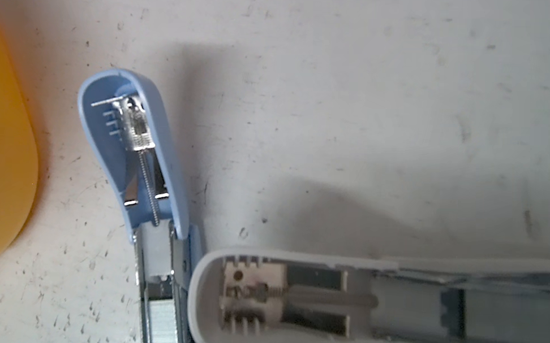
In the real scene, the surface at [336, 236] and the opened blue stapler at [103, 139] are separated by 0.087 m, point to point.
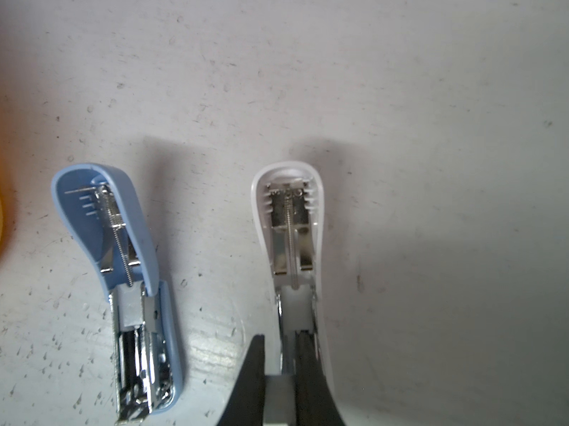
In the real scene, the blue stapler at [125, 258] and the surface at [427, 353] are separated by 0.149 m, point to point.
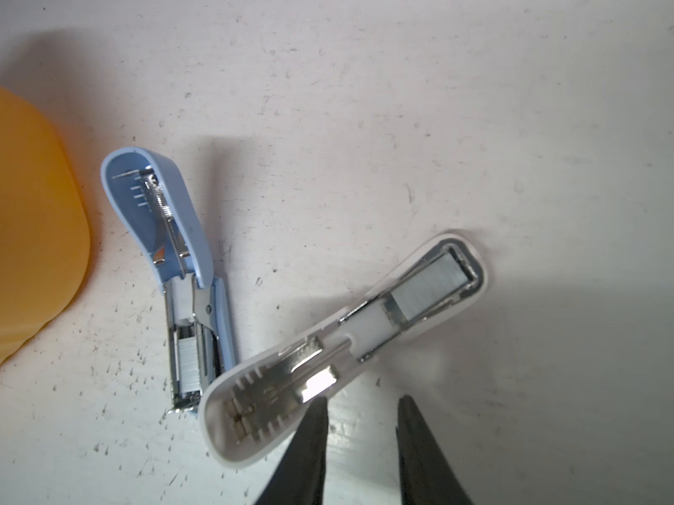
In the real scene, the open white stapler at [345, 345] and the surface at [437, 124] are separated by 0.098 m, point to point.
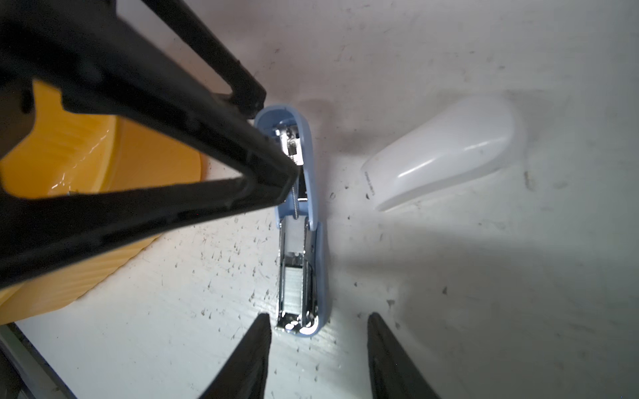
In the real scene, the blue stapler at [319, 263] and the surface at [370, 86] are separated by 0.099 m, point to point.
